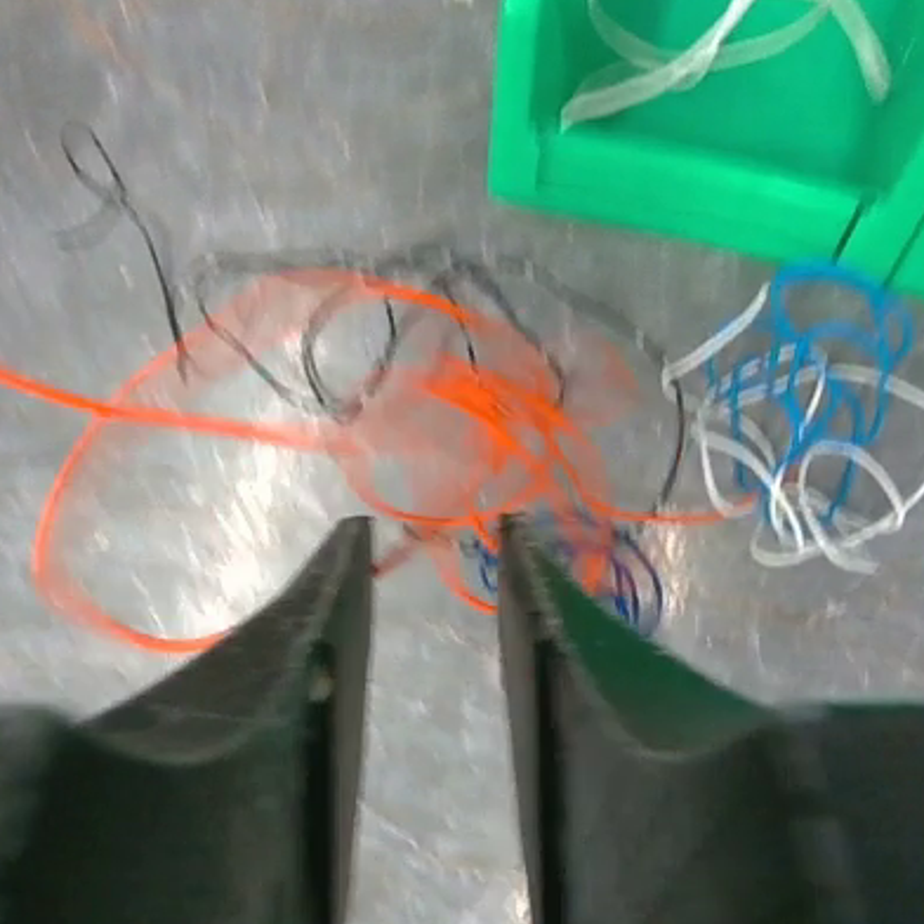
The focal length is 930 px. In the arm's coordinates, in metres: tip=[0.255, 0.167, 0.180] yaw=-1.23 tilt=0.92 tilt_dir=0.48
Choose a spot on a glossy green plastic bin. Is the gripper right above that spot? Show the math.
Glossy green plastic bin: pixel (783, 180)
Going straight down, the gripper lands at: (522, 492)
Offset right in the image: about 0.078 m
Offset up in the image: about 0.089 m
Image right, in the arm's axes = (cos(yaw), sin(yaw)) = (cos(-1.23), sin(-1.23)) = (0.334, -0.942)
Image up, in the arm's axes = (-sin(yaw), cos(yaw)) = (0.942, 0.334)
Move = offset right * image right + offset up * image up = 0.078 * (0.334, -0.942) + 0.089 * (0.942, 0.334) = (0.110, -0.044) m
New position = tip + move = (0.255, 0.167) + (0.110, -0.044) = (0.365, 0.123) m
Distance to move = sqrt(0.110^2 + (-0.044)^2) = 0.118 m
Lined up (within 0.02 m)? 0.118 >= 0.02, so no
